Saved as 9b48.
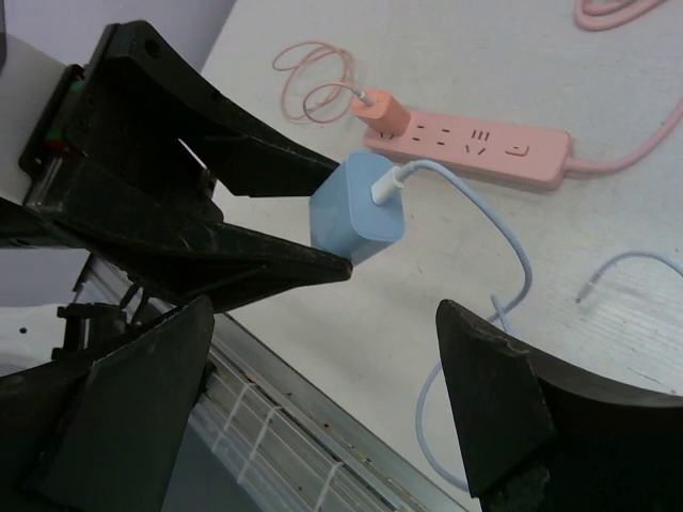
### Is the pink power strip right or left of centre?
Right.

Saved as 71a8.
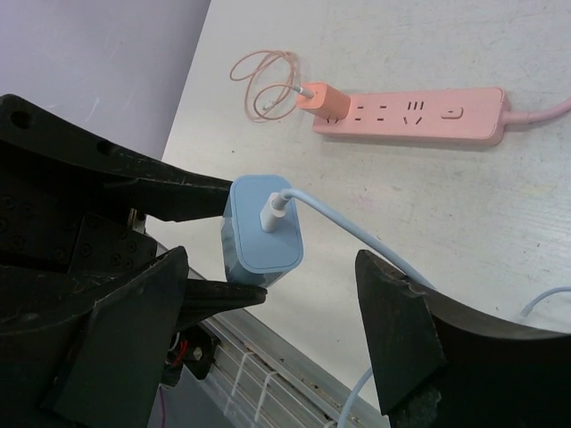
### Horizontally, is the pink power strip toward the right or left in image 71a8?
Right.

